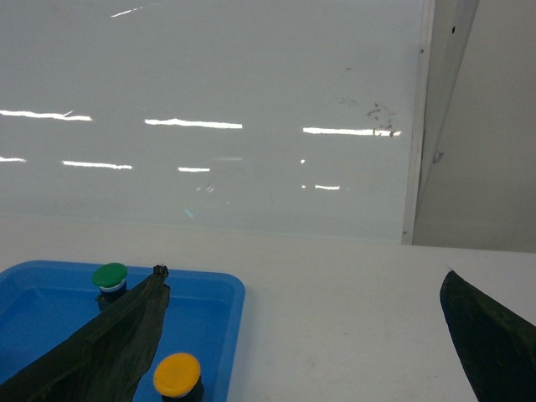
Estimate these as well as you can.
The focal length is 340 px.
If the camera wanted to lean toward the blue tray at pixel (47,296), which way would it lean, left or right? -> left
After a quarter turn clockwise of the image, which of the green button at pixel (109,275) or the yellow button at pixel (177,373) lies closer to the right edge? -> the green button
